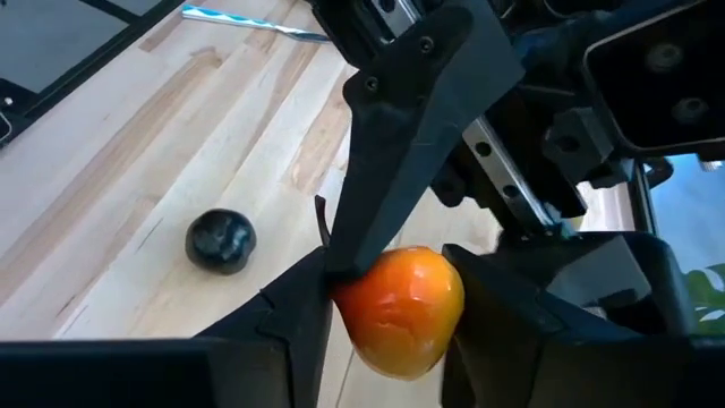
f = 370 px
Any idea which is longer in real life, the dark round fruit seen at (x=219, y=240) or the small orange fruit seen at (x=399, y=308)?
the dark round fruit
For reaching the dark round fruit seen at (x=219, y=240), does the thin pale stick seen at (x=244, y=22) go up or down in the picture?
down
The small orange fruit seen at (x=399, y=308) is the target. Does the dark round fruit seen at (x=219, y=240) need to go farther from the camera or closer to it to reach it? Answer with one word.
closer
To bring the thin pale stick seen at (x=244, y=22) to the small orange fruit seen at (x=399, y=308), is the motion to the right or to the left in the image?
right
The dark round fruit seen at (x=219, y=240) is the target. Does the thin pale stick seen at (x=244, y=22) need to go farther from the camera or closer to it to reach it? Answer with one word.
closer
